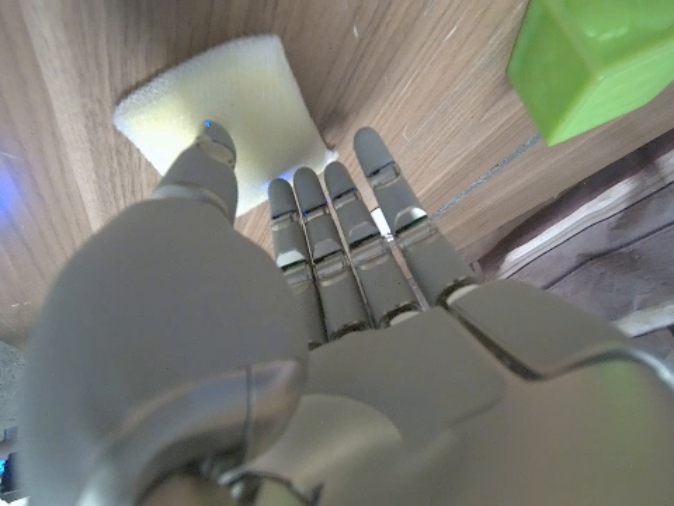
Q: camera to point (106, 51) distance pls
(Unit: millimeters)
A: Maybe 113 millimeters.
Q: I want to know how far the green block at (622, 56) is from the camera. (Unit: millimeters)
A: About 139 millimeters from the camera.
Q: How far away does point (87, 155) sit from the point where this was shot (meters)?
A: I'd say 0.149 meters.
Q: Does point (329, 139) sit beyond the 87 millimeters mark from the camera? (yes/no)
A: Yes.
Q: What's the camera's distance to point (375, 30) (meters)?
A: 0.144 meters, roughly.
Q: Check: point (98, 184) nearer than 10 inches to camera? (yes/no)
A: Yes.
